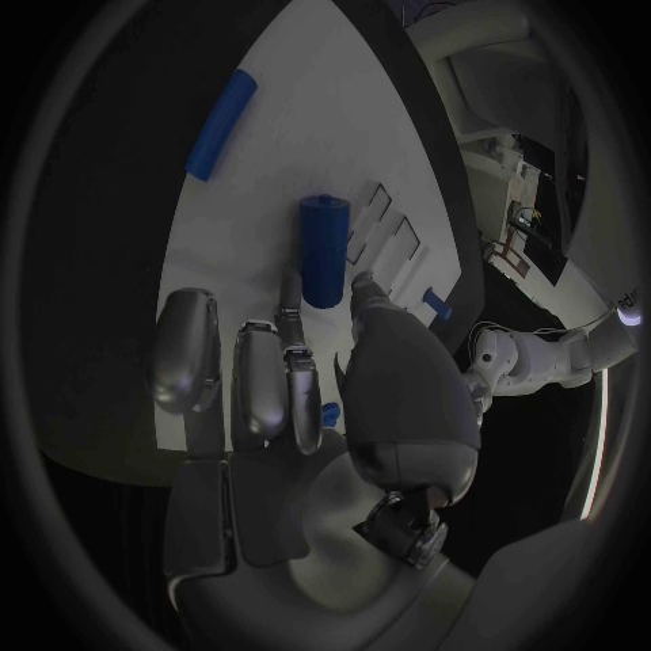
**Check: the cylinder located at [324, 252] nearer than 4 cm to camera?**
No.

